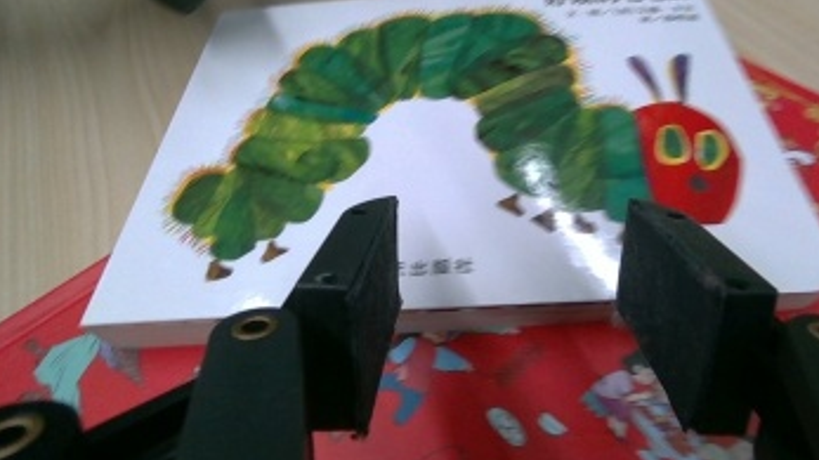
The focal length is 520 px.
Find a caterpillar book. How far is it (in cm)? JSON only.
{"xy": [456, 152], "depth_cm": 14.4}
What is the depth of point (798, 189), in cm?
13.0
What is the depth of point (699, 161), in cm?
13.7
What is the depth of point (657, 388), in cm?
11.4
